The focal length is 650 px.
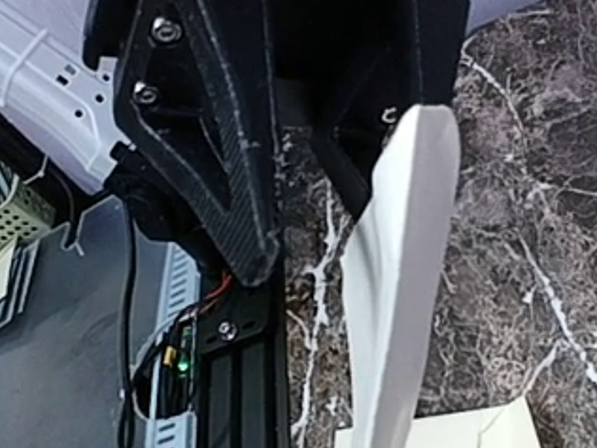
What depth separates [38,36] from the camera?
422mm

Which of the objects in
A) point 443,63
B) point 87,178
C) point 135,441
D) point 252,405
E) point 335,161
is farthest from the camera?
point 87,178

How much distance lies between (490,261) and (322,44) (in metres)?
0.270

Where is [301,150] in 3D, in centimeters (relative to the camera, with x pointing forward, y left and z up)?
(60.0, -0.2, 6.8)

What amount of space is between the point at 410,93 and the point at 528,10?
1.586ft

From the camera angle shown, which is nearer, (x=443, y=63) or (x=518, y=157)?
(x=443, y=63)

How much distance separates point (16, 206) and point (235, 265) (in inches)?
27.62

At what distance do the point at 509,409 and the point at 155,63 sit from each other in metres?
0.276

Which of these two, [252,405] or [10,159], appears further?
[10,159]

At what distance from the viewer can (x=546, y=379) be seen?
0.338 meters

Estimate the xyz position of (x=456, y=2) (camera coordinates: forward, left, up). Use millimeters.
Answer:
(161, -41, 59)

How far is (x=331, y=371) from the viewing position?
42.4 centimetres

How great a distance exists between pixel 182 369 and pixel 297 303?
10.8 centimetres

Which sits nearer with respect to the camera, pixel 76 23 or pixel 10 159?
pixel 76 23

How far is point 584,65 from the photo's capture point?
1.563 feet

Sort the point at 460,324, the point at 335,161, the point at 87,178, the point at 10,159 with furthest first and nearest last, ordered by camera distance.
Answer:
1. the point at 87,178
2. the point at 10,159
3. the point at 460,324
4. the point at 335,161

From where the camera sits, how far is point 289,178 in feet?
1.908

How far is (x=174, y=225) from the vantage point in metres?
0.461

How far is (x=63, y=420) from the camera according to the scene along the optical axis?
54.5cm

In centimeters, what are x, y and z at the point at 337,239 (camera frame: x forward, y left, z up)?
(50.1, -3.0, -1.2)

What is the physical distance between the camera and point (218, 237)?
13.9 cm

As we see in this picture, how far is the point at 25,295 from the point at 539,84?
0.600 metres

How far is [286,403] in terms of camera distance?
0.426 m
